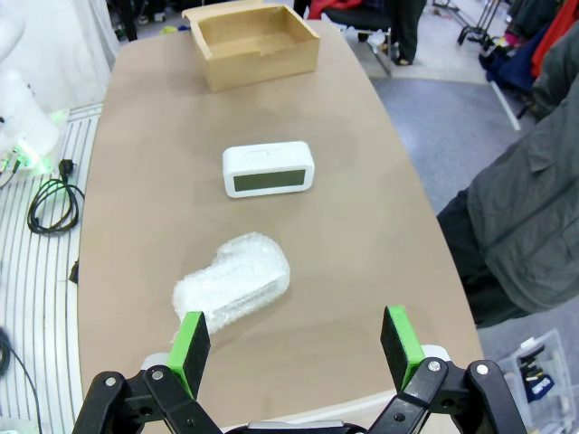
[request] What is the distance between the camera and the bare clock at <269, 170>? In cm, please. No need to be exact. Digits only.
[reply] 47
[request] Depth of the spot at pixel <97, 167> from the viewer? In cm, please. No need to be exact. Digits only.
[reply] 53
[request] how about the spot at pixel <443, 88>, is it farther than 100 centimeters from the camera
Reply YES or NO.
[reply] YES.
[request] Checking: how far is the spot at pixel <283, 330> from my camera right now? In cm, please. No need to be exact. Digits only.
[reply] 43
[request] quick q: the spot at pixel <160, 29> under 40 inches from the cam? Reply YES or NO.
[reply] NO.
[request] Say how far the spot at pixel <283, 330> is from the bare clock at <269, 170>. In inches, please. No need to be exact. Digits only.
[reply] 9
